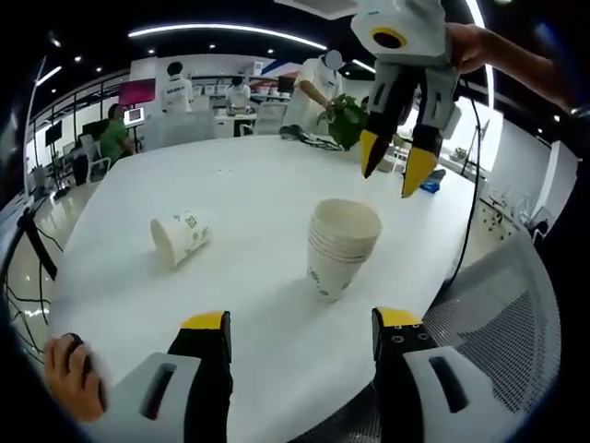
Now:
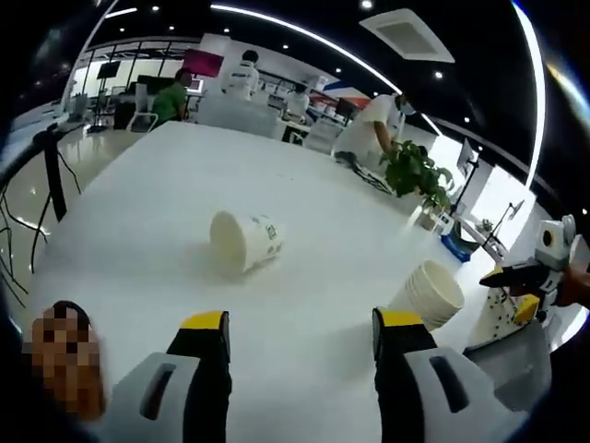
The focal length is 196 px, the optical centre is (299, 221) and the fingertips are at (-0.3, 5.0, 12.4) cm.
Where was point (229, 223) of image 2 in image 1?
[158, 227]
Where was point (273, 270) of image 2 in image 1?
[206, 254]
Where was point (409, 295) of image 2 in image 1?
[316, 248]
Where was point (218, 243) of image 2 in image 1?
[160, 246]
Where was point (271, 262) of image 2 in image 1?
[204, 247]
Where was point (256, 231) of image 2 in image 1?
[177, 226]
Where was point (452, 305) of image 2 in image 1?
[363, 237]
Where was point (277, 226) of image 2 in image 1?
[200, 215]
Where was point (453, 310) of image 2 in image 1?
[368, 242]
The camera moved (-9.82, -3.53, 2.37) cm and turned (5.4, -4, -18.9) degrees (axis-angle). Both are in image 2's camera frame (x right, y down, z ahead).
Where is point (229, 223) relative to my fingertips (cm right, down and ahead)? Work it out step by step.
Same point in image 1: (158, 227)
Lens distortion: too large to triangulate
Depth ≈ 21.1 cm
Right of the camera ≈ -8.0 cm
Down from the camera ≈ 0.2 cm
Offset = (right, down, depth) - fingertips = (-8.0, 0.2, 21.1) - (-0.3, 5.0, 12.4) = (-7.7, -4.8, 8.7) cm
Would closing now pinch that exact spot? no
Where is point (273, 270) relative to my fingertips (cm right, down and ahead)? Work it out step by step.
Same point in image 1: (206, 254)
Lens distortion: too large to triangulate
Depth ≈ 25.9 cm
Right of the camera ≈ -3.6 cm
Down from the camera ≈ 6.7 cm
Offset = (right, down, depth) - fingertips = (-3.6, 6.7, 25.9) - (-0.3, 5.0, 12.4) = (-3.3, 1.7, 13.5) cm
Would closing now pinch that exact spot? no
